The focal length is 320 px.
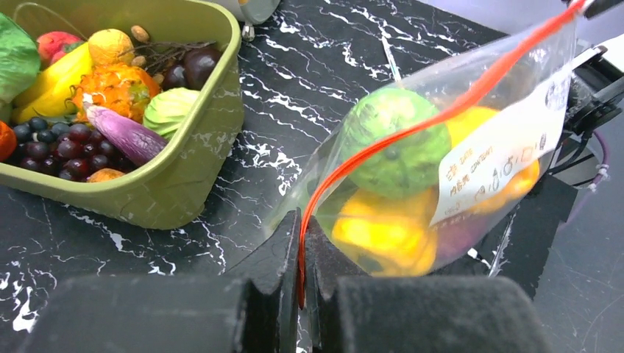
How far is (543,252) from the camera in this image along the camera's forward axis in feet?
1.355

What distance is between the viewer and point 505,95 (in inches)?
7.46

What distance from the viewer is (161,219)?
0.375 metres

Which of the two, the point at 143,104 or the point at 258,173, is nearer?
the point at 143,104

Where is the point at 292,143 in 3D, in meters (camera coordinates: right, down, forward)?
(-0.021, -0.055, 0.494)

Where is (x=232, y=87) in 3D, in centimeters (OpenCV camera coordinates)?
(-9.1, -11.3, 39.1)

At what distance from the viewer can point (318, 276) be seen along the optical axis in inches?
3.01

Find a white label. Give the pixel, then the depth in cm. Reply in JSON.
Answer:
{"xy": [500, 158], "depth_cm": 19.5}

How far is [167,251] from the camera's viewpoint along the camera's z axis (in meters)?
0.410

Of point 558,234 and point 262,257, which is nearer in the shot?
point 262,257

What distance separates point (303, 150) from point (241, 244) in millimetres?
168

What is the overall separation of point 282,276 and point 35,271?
47.0cm

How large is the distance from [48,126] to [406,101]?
43.3 centimetres

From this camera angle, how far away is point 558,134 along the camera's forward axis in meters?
0.215

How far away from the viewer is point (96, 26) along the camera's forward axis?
1.553ft

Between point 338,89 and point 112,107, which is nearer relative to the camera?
point 112,107

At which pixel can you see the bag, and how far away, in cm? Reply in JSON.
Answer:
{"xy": [412, 176], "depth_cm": 19.2}

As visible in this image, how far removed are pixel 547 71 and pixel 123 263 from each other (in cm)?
46.9

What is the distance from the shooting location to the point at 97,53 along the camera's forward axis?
1.383 ft
